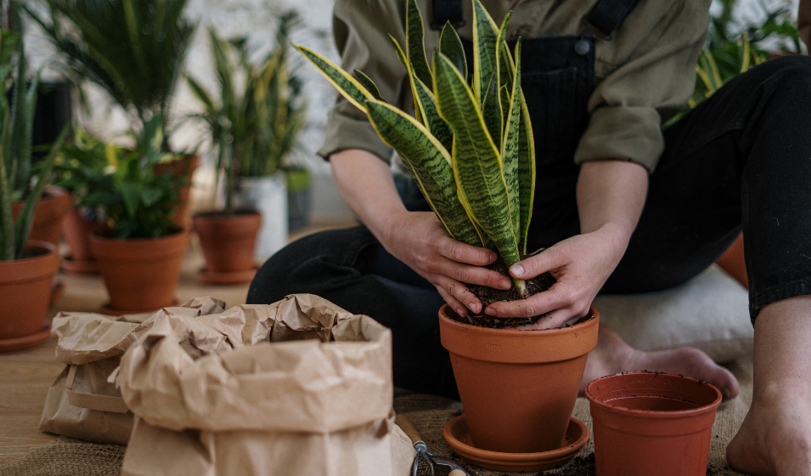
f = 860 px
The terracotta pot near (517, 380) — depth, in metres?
0.907 m
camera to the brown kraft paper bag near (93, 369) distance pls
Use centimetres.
101.1 cm
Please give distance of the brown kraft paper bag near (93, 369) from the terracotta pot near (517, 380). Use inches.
19.5 in
